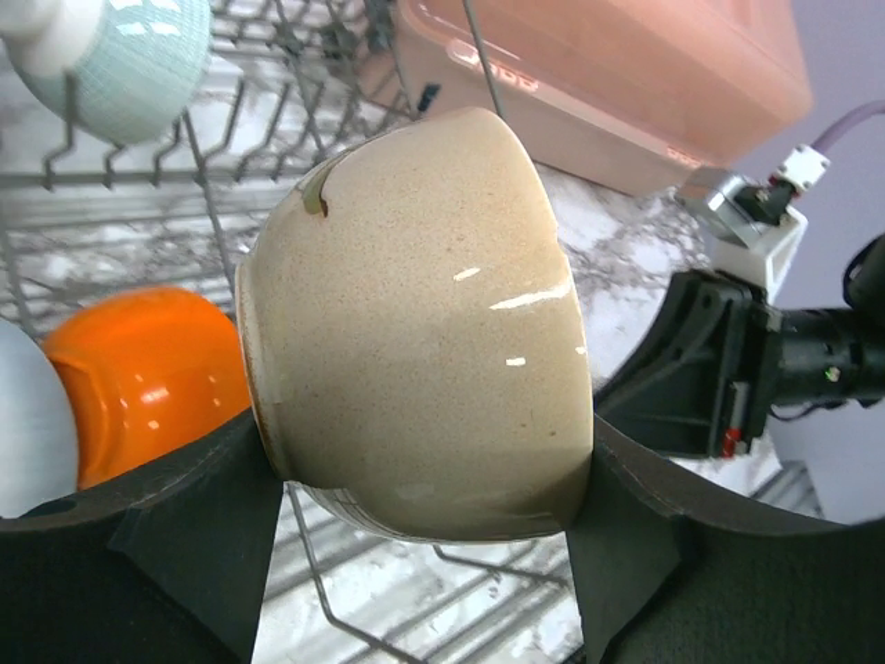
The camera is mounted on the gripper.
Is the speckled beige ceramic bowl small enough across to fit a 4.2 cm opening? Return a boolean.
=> False
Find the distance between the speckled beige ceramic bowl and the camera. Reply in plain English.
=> Maybe 9.9 cm.
